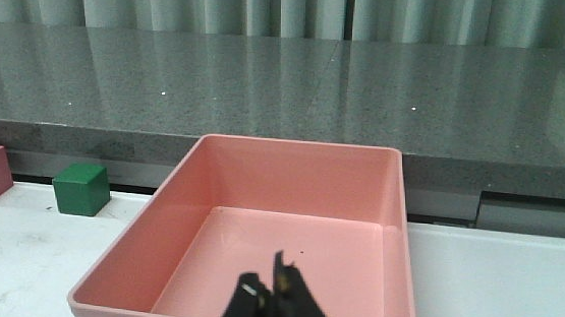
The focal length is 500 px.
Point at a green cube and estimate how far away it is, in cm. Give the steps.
Location: (82, 191)
Edge pixels: (81, 164), (81, 214)
Size in pixels = 214 - 164 = 50 px
True size: about 6.7 cm
Distance from the camera = focal length * true size / size in pixels = 500 * 6.7 / 50 = 67.0 cm
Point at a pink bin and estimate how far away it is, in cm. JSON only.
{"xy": [242, 199], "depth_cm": 63.8}
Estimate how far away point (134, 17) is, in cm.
130.7
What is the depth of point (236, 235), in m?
0.592
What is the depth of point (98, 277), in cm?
38.7
